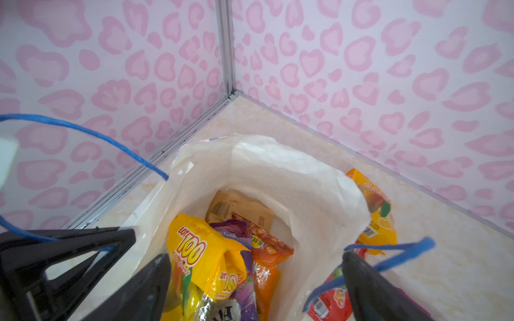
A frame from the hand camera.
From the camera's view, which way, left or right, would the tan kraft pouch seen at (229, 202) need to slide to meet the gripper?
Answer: Right
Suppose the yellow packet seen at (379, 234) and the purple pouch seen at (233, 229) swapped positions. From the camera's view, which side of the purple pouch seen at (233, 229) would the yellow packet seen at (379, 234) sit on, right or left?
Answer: Left
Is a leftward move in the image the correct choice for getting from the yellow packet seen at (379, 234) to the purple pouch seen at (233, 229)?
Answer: Yes
